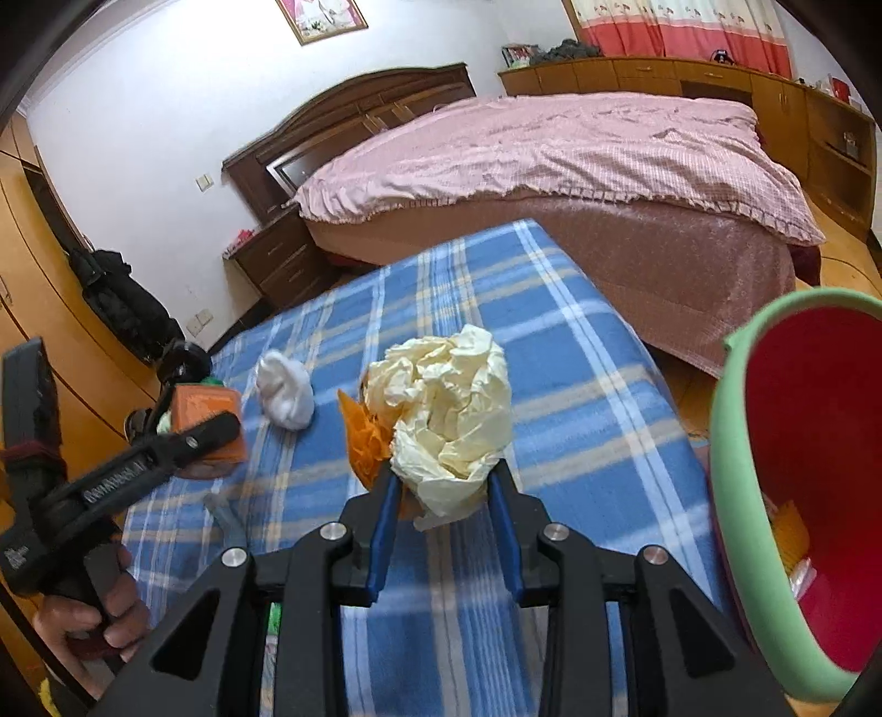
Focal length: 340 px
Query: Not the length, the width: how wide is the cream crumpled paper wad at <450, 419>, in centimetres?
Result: Approximately 4.4 cm.
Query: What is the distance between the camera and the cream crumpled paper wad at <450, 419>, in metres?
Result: Approximately 0.109 m.
